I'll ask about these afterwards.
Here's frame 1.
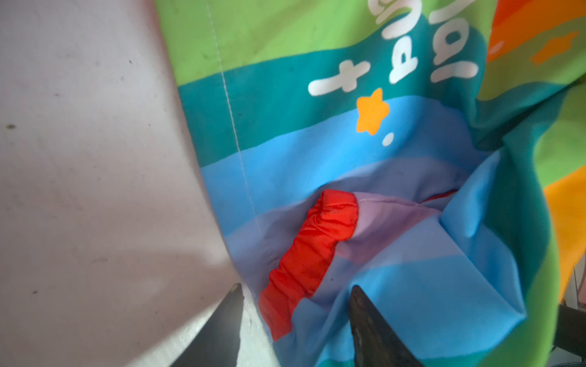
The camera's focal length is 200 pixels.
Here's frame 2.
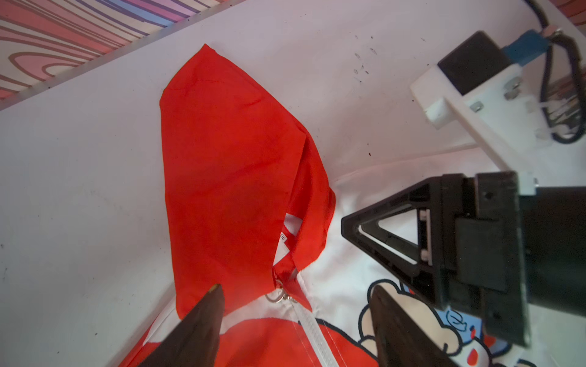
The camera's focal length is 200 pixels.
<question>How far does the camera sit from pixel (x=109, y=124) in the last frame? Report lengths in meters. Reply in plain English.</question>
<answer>Somewhere near 0.257 m.</answer>
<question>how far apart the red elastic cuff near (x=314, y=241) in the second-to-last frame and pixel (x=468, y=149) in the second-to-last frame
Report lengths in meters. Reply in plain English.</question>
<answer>I get 0.110 m.</answer>
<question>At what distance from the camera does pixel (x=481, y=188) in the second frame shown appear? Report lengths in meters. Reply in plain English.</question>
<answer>Roughly 0.104 m.</answer>
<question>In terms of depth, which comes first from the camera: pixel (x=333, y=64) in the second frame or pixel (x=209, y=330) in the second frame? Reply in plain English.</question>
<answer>It looks like pixel (x=209, y=330) in the second frame is nearer.</answer>
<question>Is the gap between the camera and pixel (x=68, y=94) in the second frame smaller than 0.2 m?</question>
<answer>No.</answer>
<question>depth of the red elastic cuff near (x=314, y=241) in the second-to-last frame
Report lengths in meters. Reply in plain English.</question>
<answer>0.108 m, roughly.</answer>
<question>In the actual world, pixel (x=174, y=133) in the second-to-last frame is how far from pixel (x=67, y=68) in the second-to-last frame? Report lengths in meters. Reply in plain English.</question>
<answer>approx 0.041 m</answer>
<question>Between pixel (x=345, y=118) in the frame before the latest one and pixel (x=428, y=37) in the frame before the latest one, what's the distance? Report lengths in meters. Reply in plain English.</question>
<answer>It's about 0.068 m.</answer>
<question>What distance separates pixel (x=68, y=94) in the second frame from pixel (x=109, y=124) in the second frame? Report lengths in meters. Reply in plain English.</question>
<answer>Looks like 0.075 m.</answer>
